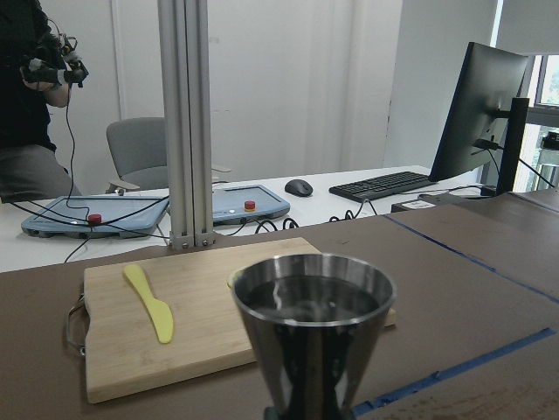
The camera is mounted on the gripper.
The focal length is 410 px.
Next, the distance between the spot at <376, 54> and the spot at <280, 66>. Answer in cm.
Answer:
64.2 centimeters.
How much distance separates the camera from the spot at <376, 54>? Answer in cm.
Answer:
236.3 centimeters.
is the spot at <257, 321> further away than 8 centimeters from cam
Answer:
Yes.
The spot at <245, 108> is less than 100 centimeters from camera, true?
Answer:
No.
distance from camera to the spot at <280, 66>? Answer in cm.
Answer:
267.7 centimeters.
